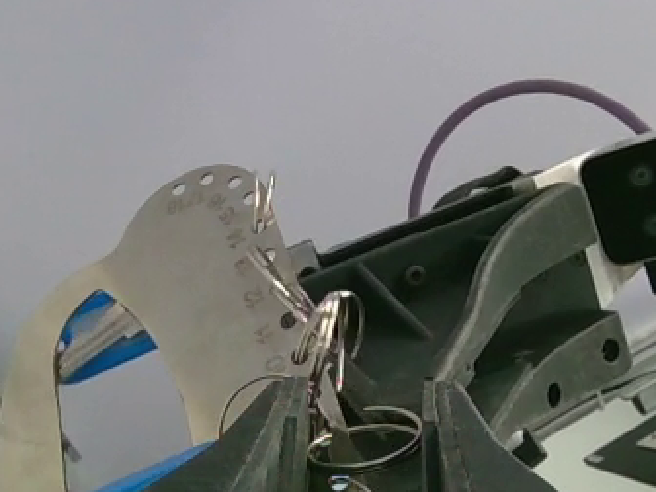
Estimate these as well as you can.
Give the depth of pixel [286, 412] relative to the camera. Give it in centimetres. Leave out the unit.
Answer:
12.2
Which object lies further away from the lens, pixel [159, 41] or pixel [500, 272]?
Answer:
pixel [159, 41]
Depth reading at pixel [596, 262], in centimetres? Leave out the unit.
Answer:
25.7
